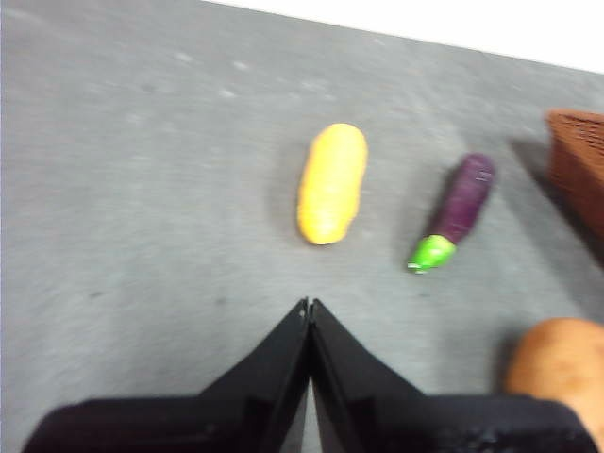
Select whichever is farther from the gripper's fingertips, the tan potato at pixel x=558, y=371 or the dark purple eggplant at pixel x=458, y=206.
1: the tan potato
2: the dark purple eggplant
2
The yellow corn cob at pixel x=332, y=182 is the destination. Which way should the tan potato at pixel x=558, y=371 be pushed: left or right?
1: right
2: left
2
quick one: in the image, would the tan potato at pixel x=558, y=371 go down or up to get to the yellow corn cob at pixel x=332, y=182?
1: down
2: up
2
